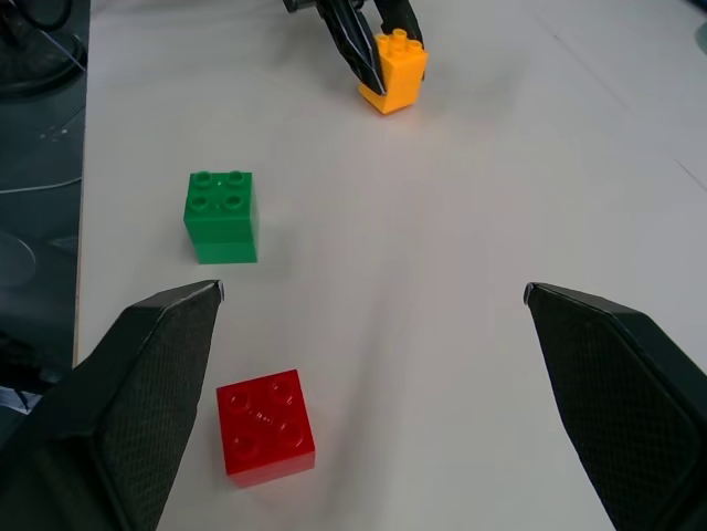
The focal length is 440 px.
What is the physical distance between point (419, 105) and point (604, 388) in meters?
0.287

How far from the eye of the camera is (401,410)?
19.3 cm

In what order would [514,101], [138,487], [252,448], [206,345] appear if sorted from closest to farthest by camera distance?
[138,487], [206,345], [252,448], [514,101]

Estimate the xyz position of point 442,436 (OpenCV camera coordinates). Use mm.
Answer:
(41, 74, 187)

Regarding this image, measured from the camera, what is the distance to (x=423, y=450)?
0.603 feet

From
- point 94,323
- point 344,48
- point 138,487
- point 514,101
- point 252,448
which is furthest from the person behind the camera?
point 514,101

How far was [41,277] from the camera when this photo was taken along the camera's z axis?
14.21 inches

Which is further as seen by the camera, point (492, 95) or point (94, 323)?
point (492, 95)

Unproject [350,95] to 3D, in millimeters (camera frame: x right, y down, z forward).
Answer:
(2, -125, 323)

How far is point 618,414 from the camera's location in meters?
0.068

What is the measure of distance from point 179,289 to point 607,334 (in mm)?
80

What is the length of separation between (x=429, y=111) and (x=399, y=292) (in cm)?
16.1

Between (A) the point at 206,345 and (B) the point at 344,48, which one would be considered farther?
(B) the point at 344,48

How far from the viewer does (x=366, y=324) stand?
0.217 metres

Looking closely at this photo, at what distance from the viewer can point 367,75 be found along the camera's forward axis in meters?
0.284

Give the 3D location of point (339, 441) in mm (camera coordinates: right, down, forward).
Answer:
(-3, 75, 183)

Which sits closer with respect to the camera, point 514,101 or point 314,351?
point 314,351

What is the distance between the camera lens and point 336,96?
1.055 feet

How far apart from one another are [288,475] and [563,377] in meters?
0.125

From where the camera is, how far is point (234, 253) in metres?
0.223

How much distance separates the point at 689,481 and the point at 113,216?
264 mm

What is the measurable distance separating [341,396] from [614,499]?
0.442 feet

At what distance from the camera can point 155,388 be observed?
0.215 ft
